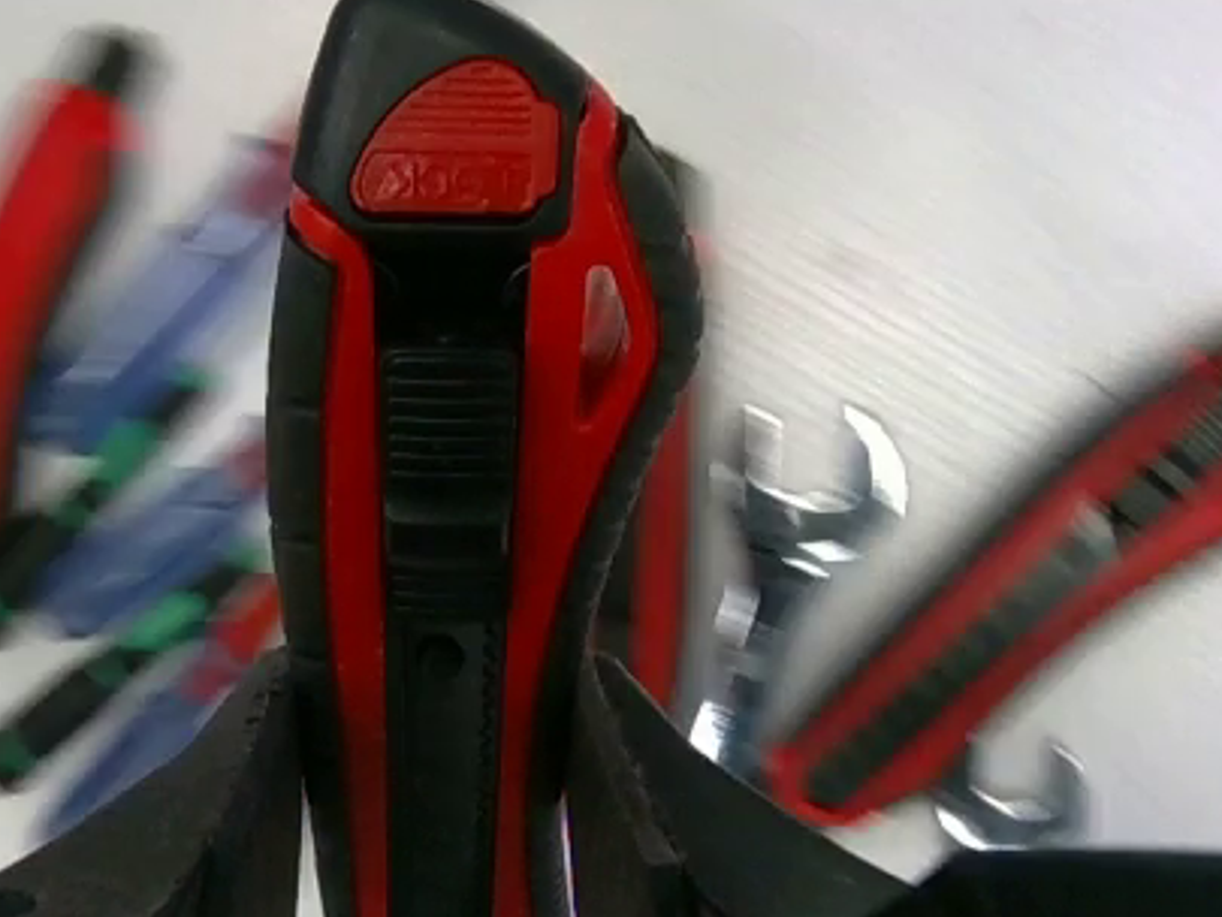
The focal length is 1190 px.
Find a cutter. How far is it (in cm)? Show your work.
Location: (451, 490)
Endpoints: (270, 513), (616, 563)
Apparent size = sqrt((616 - 270)^2 + (563 - 513)^2) = 350 px
Physical size: about 3.6 cm
Depth = focal length * physical size / apparent size = 1190 * 3.6 / 350 = 12.2 cm
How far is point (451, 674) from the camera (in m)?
0.12
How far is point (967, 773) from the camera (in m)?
0.27
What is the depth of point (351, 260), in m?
0.10
